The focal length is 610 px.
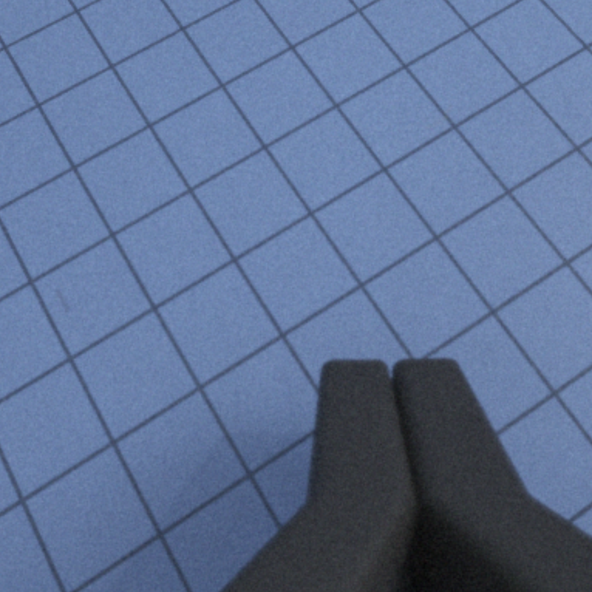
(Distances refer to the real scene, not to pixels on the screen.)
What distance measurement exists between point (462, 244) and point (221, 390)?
0.05 metres

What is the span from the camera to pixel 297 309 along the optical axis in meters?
0.10

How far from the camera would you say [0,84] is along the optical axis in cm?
11.8

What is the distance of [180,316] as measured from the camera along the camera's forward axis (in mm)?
105

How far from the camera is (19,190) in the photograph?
112mm

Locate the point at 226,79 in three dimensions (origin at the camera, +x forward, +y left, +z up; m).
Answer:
(0.116, 0.013, 0.042)

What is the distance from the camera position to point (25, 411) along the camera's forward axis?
0.334 feet

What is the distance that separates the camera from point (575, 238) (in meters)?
0.10

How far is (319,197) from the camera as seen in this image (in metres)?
0.11

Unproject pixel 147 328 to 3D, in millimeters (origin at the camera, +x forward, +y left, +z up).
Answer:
(104, 25, -5)

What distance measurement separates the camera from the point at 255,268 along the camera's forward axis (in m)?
0.11

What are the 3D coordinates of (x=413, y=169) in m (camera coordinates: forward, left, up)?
(0.109, -0.021, 0.023)

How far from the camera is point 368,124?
11.2 centimetres
